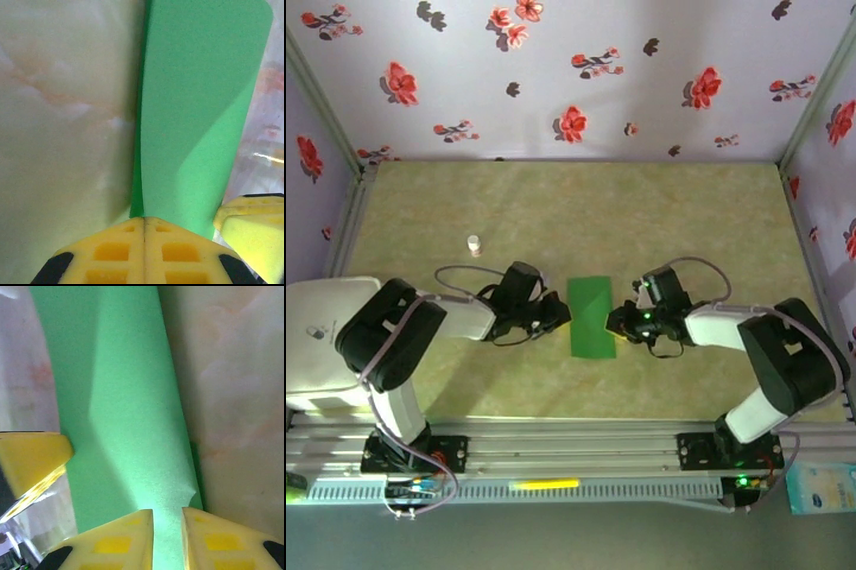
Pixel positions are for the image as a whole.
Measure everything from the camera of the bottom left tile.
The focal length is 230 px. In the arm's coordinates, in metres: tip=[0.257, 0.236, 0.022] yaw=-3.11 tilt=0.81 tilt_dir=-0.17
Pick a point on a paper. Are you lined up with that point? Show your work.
Paper: at (125, 404)
Going straight down, the gripper lands at: (176, 512)
Offset right in the picture ≈ -0.028 m
Offset up in the picture ≈ 0.043 m
Picture right, in the arm's axes = (cos(yaw), sin(yaw)) = (cos(-3.11), sin(-3.11)) = (-1.000, -0.032)
Picture up, in the arm's axes = (-sin(yaw), cos(yaw)) = (0.032, -1.000)
Move = offset right × picture right + offset up × picture up = -0.028 × (-1.000, -0.032) + 0.043 × (0.032, -1.000) = (0.029, -0.042) m
New position = tip + move = (0.257, 0.236) + (0.029, -0.042) = (0.286, 0.194) m
Length of the move = √(0.029² + (-0.042)²) = 0.051 m
Lined up (within 0.02 m)? 0.051 ≥ 0.02, so no
